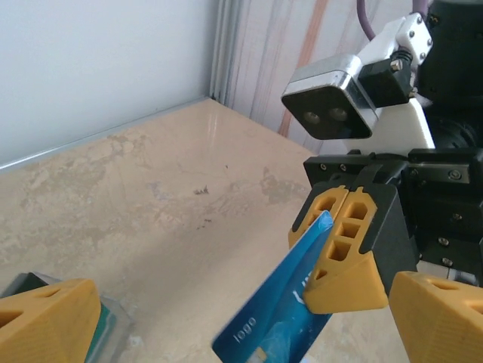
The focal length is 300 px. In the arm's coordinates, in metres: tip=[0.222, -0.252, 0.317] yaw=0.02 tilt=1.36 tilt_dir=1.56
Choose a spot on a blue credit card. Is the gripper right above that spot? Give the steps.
Blue credit card: at (274, 329)
Spot straight below the gripper: (225, 342)
Offset right in the picture ~ 0.023 m
Offset up in the picture ~ 0.011 m
Picture right, in the arm's axes = (cos(yaw), sin(yaw)) = (cos(0.02), sin(0.02)) = (1.000, 0.020)
Picture up, in the arm's axes = (-sin(yaw), cos(yaw)) = (-0.020, 1.000)
Move = offset right * picture right + offset up * picture up = 0.023 * (1.000, 0.020) + 0.011 * (-0.020, 1.000) = (0.023, 0.011) m
New position = tip + move = (0.222, -0.252) + (0.023, 0.011) = (0.245, -0.241) m
Distance to move = sqrt(0.023**2 + 0.011**2) = 0.025 m
Lined up (within 0.02 m)? 0.025 >= 0.02, so no
